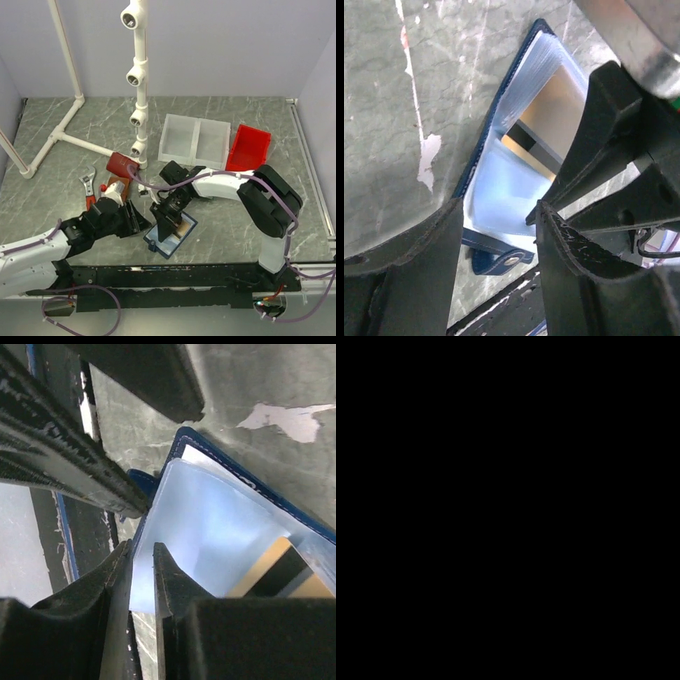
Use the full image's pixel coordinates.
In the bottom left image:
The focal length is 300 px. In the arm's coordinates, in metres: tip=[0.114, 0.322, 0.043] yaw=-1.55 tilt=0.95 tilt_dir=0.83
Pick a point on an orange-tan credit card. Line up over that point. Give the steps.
Orange-tan credit card: pixel (262, 563)
Going straight down, the gripper lands at: (184, 532)
Gap right in the image: about 0.053 m
Gap up in the image: about 0.003 m
Image right, in the arm's axes = (cos(yaw), sin(yaw)) = (cos(-1.55), sin(-1.55)) = (0.021, -1.000)
Image up, in the arm's axes = (-sin(yaw), cos(yaw)) = (1.000, 0.021)
Move = gap right * image right + gap up * image up = 0.053 * (0.021, -1.000) + 0.003 * (1.000, 0.021) = (0.004, -0.053) m
New position = tip + move = (0.114, 0.322) + (0.004, -0.053) = (0.118, 0.269) m
Length of the move = sqrt(0.004^2 + (-0.053)^2) = 0.053 m
Lined up before the move (within 0.02 m)? 0.053 >= 0.02, so no
